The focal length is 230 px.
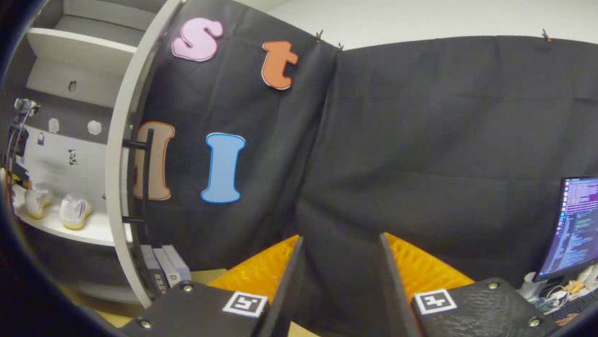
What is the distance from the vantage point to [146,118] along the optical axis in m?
0.676

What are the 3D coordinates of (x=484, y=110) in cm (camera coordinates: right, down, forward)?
(66.7, -22.4, 60.3)

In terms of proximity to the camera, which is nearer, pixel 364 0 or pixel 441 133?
pixel 441 133

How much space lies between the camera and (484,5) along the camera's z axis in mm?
678

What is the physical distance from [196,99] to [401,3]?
1.499 meters

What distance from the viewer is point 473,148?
2.068 feet

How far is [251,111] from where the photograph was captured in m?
0.934

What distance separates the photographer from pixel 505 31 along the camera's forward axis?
62.2cm

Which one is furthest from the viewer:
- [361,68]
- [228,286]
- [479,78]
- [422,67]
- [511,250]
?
[361,68]

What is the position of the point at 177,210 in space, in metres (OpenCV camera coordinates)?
(-0.491, 0.202, 0.815)

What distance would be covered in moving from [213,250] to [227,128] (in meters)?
0.612

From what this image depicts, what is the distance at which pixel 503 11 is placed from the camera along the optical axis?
0.600 metres

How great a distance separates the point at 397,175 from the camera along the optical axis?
0.822 meters

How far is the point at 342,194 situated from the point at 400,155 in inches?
12.38

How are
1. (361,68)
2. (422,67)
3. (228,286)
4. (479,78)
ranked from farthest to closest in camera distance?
(361,68) → (422,67) → (479,78) → (228,286)

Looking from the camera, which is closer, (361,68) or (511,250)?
(511,250)

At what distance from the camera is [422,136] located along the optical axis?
76.4cm

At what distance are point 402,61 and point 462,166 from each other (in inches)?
23.63

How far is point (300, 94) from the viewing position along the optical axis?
3.448 ft

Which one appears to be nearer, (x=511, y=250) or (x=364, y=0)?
(x=511, y=250)

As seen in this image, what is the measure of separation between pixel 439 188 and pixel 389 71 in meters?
0.638

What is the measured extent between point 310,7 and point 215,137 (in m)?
1.868

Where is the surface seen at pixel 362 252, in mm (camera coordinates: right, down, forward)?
(246, 404, 875)
